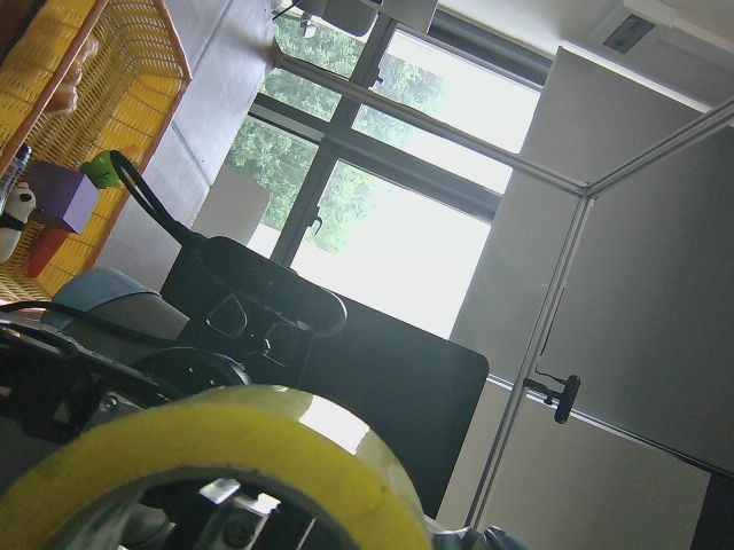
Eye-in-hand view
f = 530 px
Could you estimate how far pixel (40, 485) is from the camera?
Answer: 4.5 inches
Identify whichever of pixel (162, 418) and pixel (54, 233) lies farther from the camera.
Answer: Pixel (54, 233)
What is the Euclidean distance between pixel (320, 213) and pixel (54, 233)?
Answer: 83.6 inches
By what amount is pixel (164, 166) deeper than pixel (337, 437)?
Answer: 35.1 inches
What is the depth value of pixel (210, 391)?
Answer: 5.0 inches
